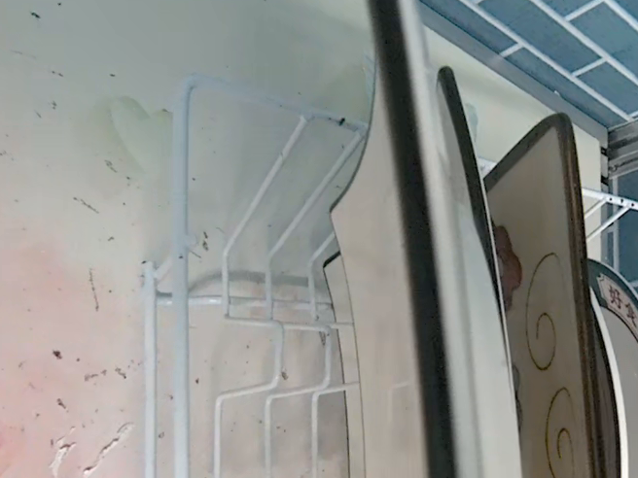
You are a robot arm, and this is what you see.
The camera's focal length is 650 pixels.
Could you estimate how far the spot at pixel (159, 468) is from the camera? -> 335 mm
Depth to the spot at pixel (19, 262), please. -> 328 mm
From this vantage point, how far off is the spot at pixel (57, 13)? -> 363 mm
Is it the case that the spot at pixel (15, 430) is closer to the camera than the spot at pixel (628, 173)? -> yes
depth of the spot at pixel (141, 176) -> 365 mm
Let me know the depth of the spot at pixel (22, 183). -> 337 mm
